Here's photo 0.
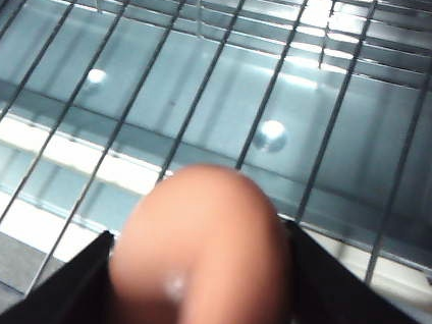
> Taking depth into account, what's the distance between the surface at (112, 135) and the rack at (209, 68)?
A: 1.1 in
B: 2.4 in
B
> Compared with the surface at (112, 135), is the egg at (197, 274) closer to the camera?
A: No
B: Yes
B
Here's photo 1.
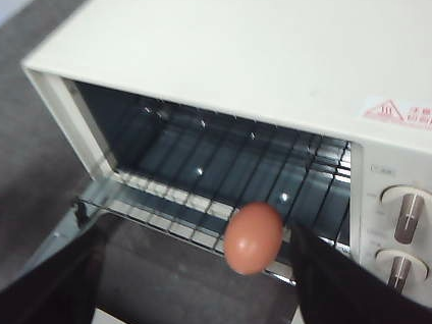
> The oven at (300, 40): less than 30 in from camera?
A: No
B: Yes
B
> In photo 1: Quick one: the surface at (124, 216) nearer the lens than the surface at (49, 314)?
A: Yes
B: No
B
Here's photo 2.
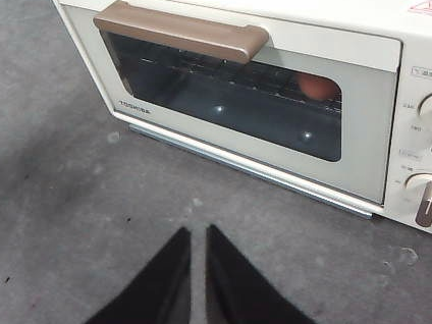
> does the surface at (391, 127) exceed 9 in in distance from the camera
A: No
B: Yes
B
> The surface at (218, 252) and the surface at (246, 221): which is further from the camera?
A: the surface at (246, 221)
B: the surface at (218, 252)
A
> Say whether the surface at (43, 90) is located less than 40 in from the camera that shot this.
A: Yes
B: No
A
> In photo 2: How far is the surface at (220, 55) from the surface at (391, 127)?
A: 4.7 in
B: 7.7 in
A
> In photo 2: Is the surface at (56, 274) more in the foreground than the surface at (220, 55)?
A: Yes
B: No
B
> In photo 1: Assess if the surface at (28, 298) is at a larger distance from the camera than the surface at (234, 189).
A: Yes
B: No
B
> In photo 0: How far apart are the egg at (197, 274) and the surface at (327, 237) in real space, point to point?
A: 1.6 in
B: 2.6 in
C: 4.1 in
C
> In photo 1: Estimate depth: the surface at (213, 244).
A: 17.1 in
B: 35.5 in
A
